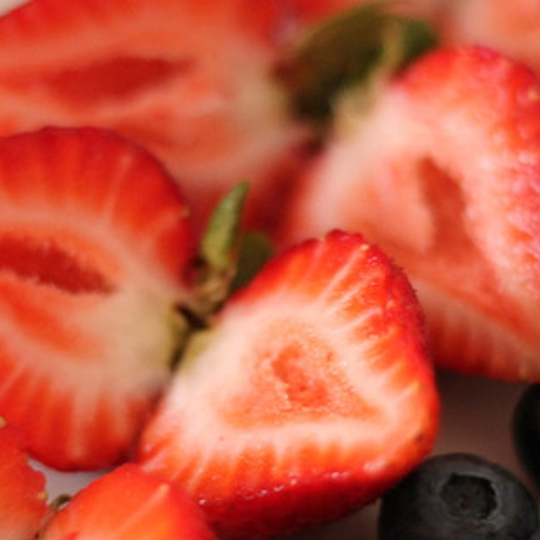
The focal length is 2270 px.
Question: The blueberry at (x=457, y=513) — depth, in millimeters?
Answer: ~205 mm

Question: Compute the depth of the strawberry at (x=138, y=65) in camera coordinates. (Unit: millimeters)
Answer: ~236 mm

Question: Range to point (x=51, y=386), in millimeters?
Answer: ~213 mm

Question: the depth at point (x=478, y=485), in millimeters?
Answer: ~206 mm

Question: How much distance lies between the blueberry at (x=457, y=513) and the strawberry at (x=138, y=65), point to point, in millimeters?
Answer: ~62 mm

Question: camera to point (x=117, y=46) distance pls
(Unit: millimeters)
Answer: ~234 mm

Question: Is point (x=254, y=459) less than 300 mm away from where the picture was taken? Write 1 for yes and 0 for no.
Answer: 1

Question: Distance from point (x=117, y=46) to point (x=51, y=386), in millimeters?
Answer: ~41 mm

